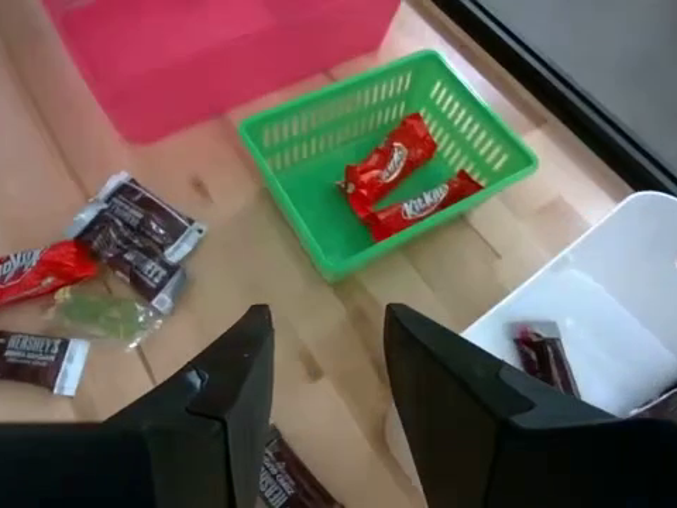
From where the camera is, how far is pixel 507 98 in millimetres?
386

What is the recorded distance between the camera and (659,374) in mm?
292

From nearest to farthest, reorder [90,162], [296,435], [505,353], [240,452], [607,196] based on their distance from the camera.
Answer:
[240,452], [296,435], [505,353], [90,162], [607,196]

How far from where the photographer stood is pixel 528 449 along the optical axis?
57 millimetres

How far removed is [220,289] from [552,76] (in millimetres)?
308

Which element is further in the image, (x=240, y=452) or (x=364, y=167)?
(x=364, y=167)

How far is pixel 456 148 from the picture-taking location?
330 millimetres

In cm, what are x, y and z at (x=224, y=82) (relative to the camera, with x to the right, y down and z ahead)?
(-8.0, -12.1, 31.6)

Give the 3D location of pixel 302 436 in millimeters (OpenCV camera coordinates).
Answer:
(-20, 101, 254)

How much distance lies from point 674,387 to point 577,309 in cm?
6.5

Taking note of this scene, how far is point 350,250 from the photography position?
0.305 meters

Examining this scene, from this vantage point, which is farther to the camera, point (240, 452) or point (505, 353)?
point (505, 353)

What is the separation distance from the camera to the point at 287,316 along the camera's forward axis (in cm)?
28.2

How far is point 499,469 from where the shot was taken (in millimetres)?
63

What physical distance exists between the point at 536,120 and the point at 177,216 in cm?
28.8

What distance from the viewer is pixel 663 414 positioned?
27.1 cm

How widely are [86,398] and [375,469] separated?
165 mm

